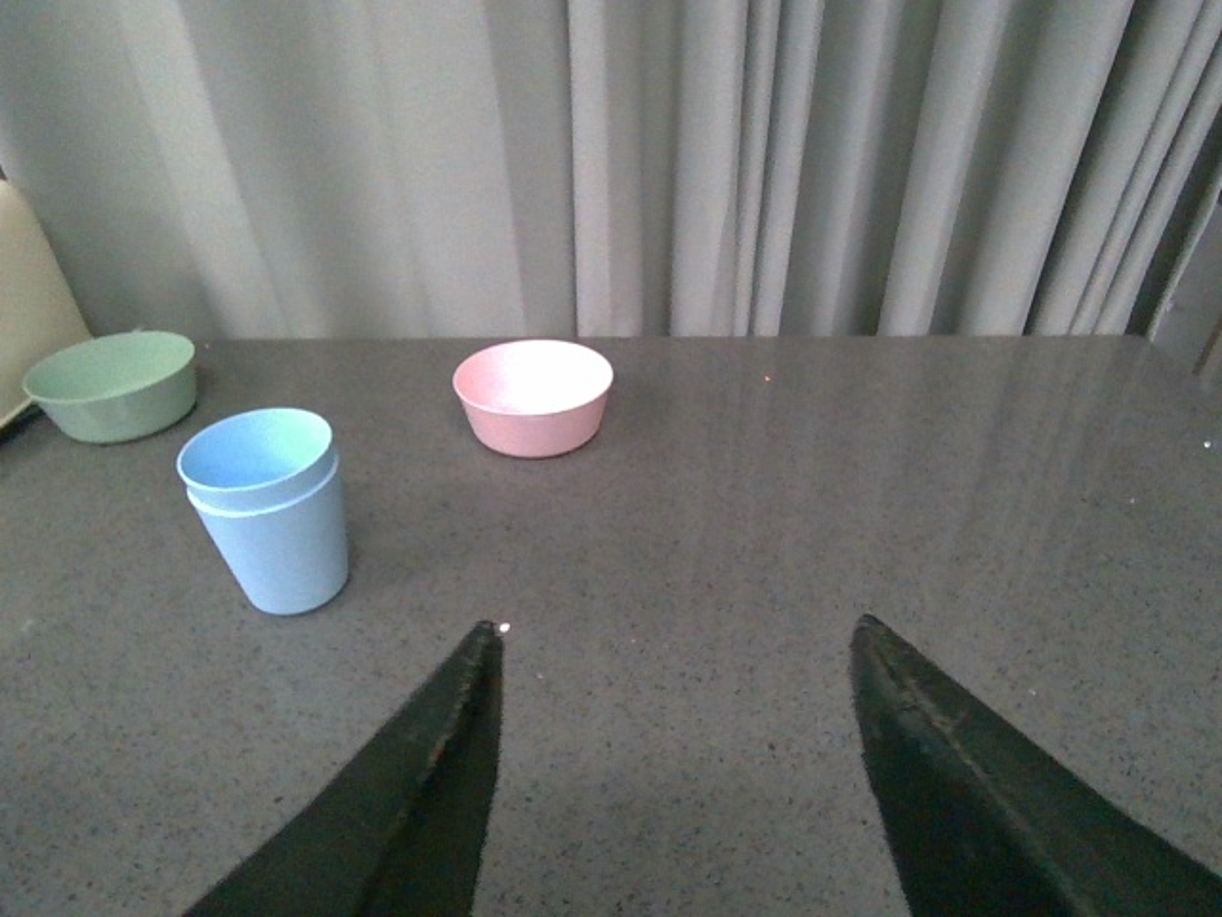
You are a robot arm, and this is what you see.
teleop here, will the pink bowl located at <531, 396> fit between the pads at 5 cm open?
no
